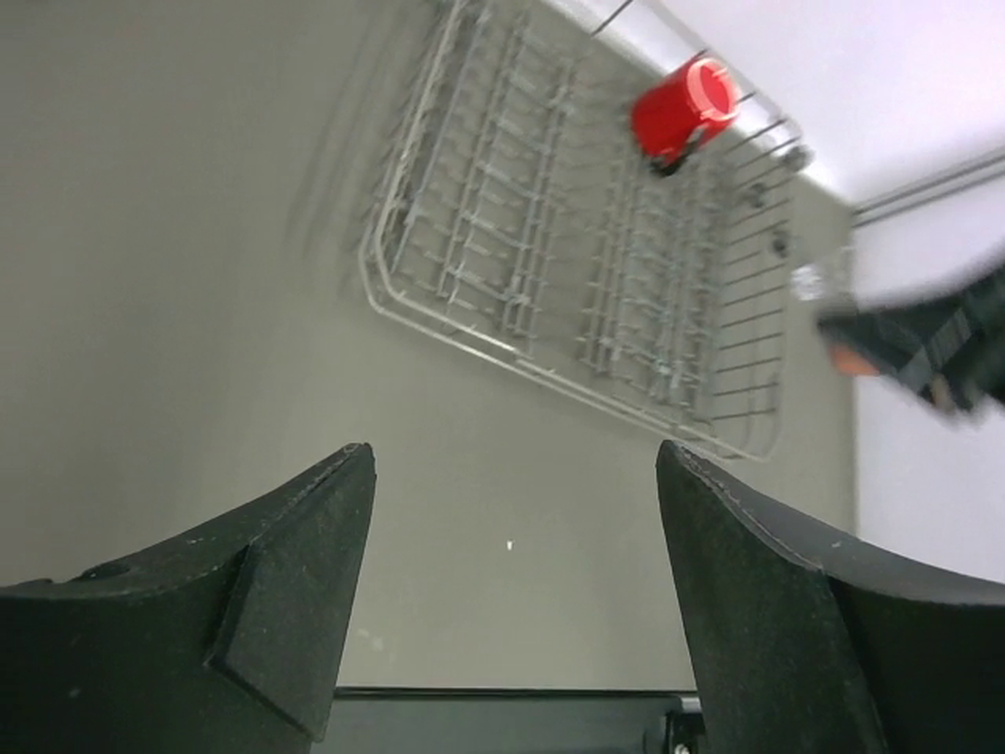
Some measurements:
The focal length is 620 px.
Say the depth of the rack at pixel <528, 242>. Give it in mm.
605 millimeters

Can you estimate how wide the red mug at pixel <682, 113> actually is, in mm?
82 millimeters

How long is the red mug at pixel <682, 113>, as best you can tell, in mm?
118 millimeters

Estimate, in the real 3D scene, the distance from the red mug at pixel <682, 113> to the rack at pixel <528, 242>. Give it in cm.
22.8 centimeters

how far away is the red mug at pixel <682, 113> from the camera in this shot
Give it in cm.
65.2 centimeters

